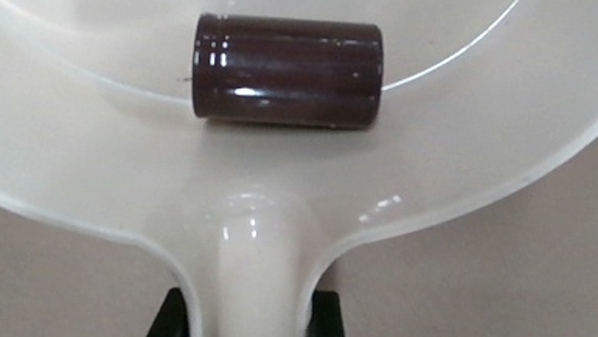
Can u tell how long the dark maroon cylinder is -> 0.05 m
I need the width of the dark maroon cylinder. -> 0.03 m
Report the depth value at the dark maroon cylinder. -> 0.16 m
